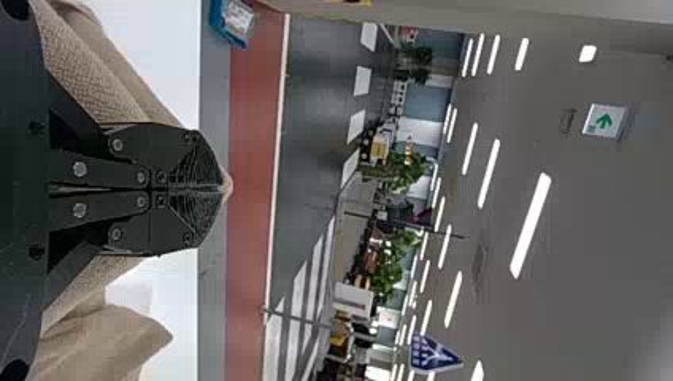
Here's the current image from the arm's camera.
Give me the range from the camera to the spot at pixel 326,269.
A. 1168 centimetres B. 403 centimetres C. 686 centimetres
C
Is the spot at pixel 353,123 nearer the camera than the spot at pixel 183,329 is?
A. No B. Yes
A
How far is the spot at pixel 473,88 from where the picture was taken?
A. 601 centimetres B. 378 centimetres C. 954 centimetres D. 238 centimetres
C
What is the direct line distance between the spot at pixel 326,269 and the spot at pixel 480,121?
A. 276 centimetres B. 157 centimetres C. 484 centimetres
C
